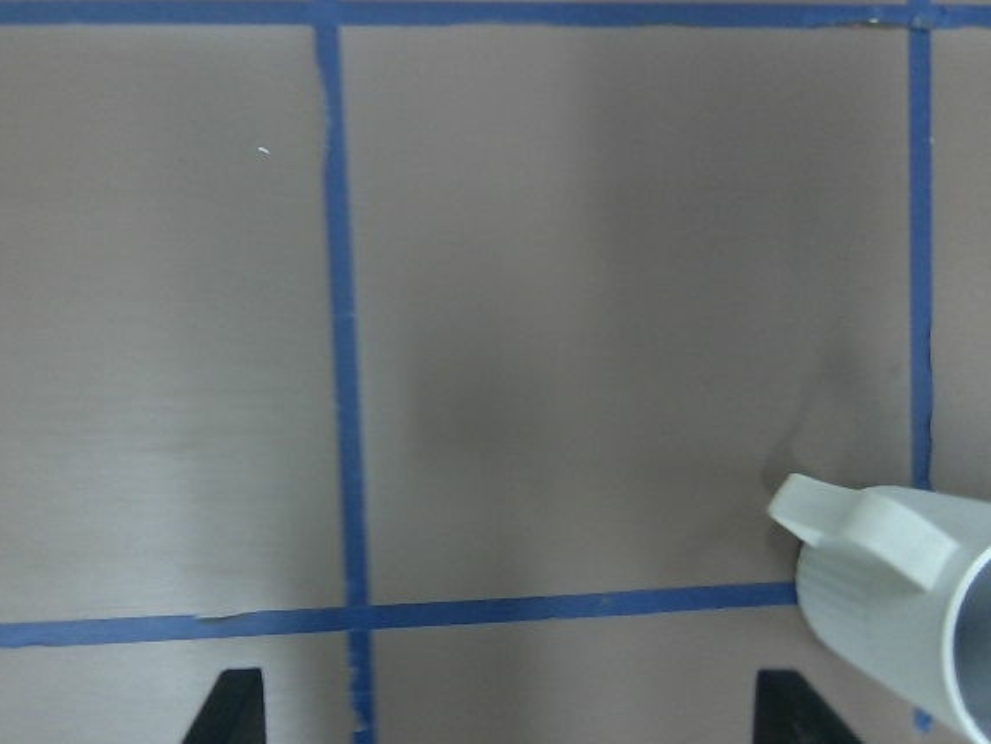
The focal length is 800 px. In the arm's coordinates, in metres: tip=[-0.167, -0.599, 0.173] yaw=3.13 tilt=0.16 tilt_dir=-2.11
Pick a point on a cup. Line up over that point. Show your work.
Cup: at (893, 578)
Where the gripper would land: (443, 550)
Gap right in the image ≈ 0.148 m
Gap up in the image ≈ -0.004 m
Image right, in the arm's axes = (cos(yaw), sin(yaw)) = (cos(3.13), sin(3.13)) = (-1.000, 0.012)
Image up, in the arm's axes = (-sin(yaw), cos(yaw)) = (-0.012, -1.000)
Move = gap right · image right + gap up · image up = 0.148 · (-1.000, 0.012) + (-0.004) · (-0.012, -1.000) = (-0.148, 0.006) m
New position = tip + move = (-0.167, -0.599) + (-0.148, 0.006) = (-0.315, -0.593) m
Length of the move = √((-0.148)² + 0.006²) = 0.148 m
Lined up before moving (within 0.02 m)? 0.148 ≥ 0.02, so no
